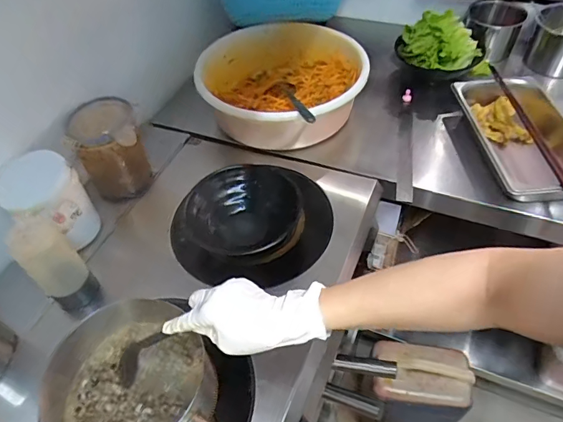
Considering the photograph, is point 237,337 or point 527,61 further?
point 527,61

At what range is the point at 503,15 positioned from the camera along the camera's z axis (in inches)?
40.45

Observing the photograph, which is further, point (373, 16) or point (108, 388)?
point (373, 16)

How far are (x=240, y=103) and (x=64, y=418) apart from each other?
594 mm

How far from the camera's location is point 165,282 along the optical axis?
3.284ft

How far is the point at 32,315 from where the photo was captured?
0.742 metres

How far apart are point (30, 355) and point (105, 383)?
24.0 centimetres

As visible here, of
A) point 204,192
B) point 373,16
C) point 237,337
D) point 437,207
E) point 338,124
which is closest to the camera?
point 237,337

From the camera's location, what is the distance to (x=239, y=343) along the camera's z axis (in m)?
0.449

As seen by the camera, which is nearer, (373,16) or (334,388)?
(334,388)

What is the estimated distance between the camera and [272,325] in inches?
17.59

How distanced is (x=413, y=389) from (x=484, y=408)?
16.93 inches

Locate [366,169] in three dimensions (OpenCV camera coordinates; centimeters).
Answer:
(16.3, -7.9, 84.7)

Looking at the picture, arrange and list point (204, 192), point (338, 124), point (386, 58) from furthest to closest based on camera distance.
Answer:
point (386, 58), point (338, 124), point (204, 192)

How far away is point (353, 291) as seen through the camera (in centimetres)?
43.9

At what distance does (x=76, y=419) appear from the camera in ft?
1.865

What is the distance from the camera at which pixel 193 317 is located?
468 mm

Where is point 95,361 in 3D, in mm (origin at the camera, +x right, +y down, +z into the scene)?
(-264, 214, 618)

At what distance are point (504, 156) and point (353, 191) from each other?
0.291 meters

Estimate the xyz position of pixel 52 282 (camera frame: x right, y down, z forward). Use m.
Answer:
(-0.332, 0.104, 0.629)

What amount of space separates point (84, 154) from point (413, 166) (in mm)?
620

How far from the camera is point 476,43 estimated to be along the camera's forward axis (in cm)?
97.1

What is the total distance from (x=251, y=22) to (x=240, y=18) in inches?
1.11
